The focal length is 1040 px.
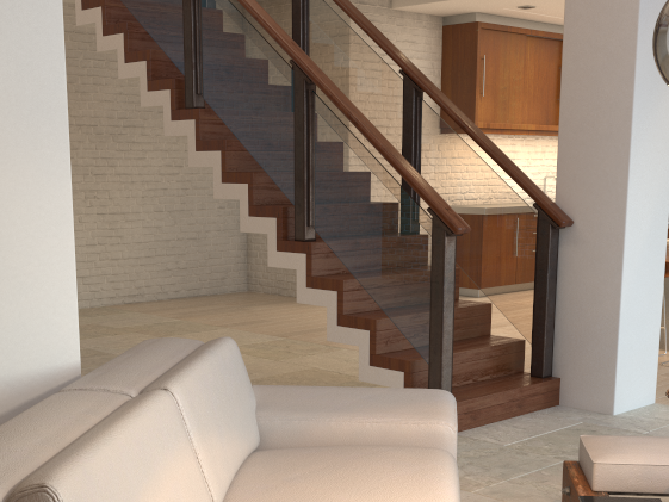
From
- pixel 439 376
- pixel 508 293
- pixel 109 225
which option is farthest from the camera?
pixel 109 225

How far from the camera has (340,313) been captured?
572 cm

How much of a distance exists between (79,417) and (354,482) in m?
0.88

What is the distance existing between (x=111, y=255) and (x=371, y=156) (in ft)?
17.1

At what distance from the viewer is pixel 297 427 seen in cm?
356

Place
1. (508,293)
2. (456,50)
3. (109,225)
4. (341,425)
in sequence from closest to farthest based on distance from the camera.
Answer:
(341,425)
(508,293)
(109,225)
(456,50)

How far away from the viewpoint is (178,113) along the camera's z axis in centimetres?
666

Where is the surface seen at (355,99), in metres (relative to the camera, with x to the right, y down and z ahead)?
(0.14, -0.95, 6.86)

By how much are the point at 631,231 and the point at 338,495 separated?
3.24 meters

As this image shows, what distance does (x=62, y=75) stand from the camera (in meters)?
3.23

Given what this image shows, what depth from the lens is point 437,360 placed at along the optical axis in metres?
5.25

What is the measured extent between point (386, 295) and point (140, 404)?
3.07m

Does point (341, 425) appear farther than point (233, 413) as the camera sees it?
Yes

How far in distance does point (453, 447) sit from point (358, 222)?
90.2 inches

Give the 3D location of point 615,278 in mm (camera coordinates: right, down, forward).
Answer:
(1504, 153, 5628)

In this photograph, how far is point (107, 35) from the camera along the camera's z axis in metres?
7.16

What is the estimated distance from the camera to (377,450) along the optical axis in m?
3.33

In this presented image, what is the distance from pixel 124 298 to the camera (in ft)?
33.8

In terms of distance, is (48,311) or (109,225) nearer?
(48,311)

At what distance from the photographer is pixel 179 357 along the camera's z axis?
132 inches

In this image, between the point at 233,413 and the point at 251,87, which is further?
the point at 251,87

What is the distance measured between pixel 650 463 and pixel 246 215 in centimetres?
344

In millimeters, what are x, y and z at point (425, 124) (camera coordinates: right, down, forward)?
(545, -748, 6457)
